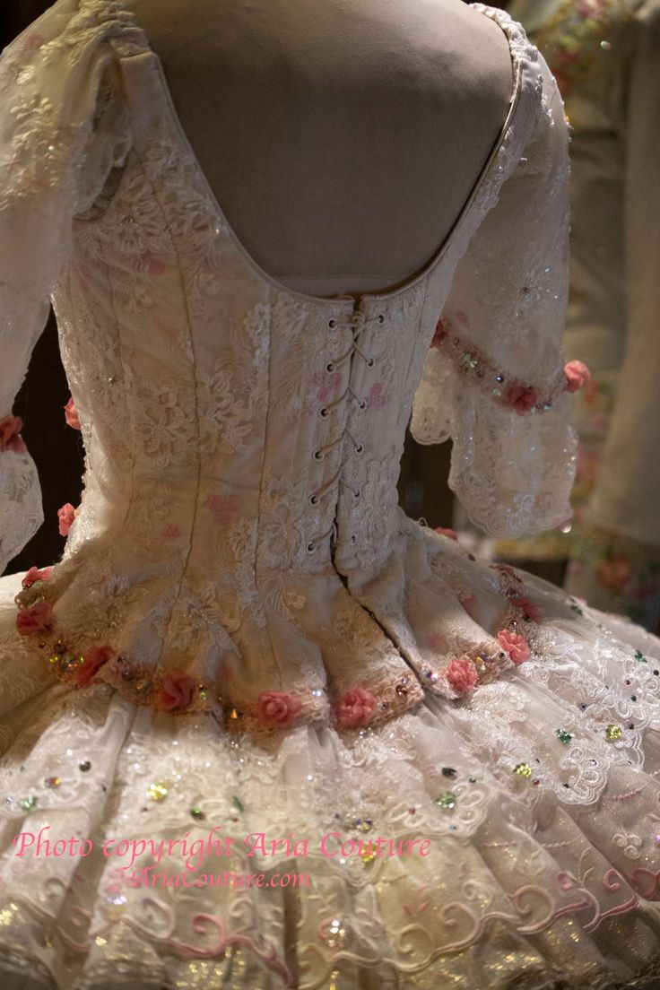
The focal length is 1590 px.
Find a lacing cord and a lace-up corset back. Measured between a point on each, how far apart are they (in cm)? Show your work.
Lacing cord: at (338, 401), depth ~ 103.7 cm
Lace-up corset back: at (228, 371), depth ~ 100.5 cm
Offset across the image ~ 7.2 cm
Depth offset = 103.7 - 100.5 = 3.2 cm
Straight-line distance = sqrt(offset across the image**2 + depth offset**2) = sqrt(7.2**2 + 3.2**2) = 7.9 cm
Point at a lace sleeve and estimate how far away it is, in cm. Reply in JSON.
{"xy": [509, 349], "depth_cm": 123.6}
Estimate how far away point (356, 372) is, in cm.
103.8
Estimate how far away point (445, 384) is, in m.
1.276
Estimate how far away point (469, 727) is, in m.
1.034
